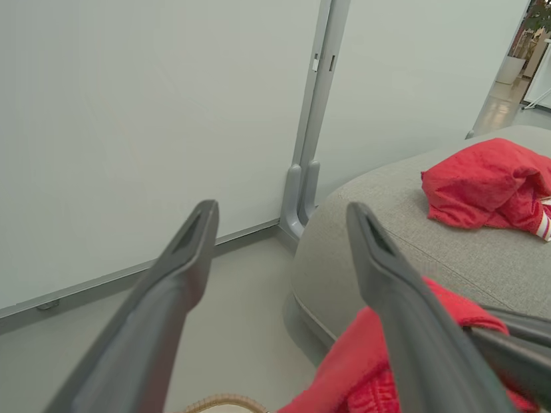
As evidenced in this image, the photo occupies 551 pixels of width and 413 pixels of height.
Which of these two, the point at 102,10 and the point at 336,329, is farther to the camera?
the point at 336,329

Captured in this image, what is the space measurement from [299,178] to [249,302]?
323mm

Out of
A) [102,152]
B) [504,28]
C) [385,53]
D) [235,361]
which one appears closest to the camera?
[102,152]

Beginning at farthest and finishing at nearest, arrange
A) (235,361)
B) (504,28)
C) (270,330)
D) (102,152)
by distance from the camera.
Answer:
1. (504,28)
2. (270,330)
3. (235,361)
4. (102,152)

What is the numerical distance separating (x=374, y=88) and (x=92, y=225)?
72.5 cm

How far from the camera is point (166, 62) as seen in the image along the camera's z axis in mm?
492

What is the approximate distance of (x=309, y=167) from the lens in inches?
32.69

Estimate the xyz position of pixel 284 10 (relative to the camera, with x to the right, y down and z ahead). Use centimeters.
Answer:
(1.8, -35.8, 57.4)

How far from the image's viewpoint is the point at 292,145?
30.07 inches

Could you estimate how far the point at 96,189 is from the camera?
528 millimetres

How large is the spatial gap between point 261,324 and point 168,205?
1.006ft

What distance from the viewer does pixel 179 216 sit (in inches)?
26.05

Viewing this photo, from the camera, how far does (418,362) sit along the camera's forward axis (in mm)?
63

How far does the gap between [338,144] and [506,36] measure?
0.85m

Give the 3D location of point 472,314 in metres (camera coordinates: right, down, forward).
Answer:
(0.079, 0.044, 0.131)

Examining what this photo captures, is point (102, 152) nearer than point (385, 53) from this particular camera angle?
Yes

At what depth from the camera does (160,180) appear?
23.35 inches

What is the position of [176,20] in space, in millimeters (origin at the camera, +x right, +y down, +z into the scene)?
(-147, -279, 470)

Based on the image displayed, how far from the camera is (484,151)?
43.1cm

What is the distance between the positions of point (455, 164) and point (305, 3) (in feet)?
1.34

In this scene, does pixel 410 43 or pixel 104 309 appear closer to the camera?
pixel 104 309

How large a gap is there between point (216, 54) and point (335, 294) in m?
0.44

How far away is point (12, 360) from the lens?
0.54m
